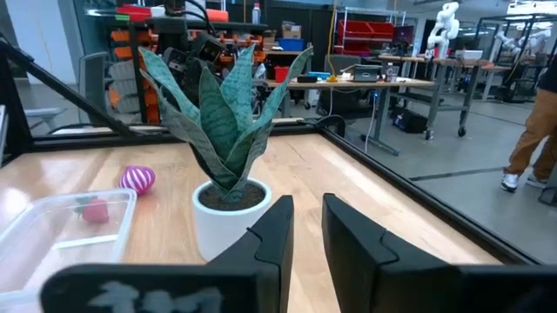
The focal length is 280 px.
Compared with the striped ball, the white pot near <221, 225> is, in distance from the camera, closer.
Best lateral move for the gripper to clear the white pot near <221, 225>: right.
The striped ball is the target; the vertical direction the white pot near <221, 225> needs to travel in the image is up.
Centring the striped ball horizontally in the photo means moving it to the right.
Carrying the strawberry near <93, 209> to the white pot near <221, 225> means a horizontal move to the right in the frame.
